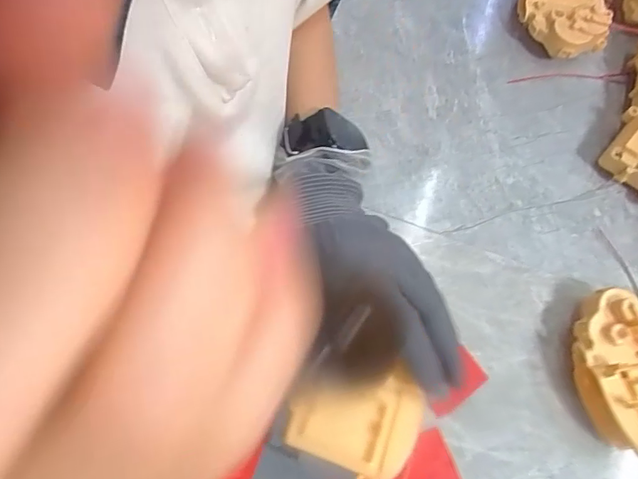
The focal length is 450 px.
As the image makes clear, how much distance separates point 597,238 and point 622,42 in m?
0.198

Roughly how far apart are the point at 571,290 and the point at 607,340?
0.047 metres

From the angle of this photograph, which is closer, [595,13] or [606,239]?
[606,239]

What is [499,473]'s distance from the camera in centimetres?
30.2

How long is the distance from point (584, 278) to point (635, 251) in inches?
1.84

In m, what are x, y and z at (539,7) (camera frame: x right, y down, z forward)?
(0.196, -0.207, 0.420)

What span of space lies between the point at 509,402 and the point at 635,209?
18.8 cm

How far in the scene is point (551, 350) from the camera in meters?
0.333

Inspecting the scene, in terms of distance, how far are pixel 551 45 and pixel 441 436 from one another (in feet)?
1.097

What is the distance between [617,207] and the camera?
37.9cm

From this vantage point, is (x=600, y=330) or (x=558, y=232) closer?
(x=600, y=330)

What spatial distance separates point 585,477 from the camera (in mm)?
302

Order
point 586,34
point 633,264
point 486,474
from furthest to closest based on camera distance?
point 586,34 → point 633,264 → point 486,474

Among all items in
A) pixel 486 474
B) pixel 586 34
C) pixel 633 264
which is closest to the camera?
pixel 486 474

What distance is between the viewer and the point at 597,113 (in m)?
0.413

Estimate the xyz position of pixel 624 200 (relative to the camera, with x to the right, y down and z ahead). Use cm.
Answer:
(24.3, -3.1, 38.0)

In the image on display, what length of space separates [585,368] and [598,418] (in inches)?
1.26

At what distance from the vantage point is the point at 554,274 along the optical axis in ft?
1.196

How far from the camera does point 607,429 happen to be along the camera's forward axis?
303 millimetres

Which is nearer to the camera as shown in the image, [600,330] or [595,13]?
[600,330]

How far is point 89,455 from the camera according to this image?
7.2 cm

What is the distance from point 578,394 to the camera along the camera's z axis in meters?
0.317

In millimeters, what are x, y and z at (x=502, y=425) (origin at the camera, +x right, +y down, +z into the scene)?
(123, 126, 314)
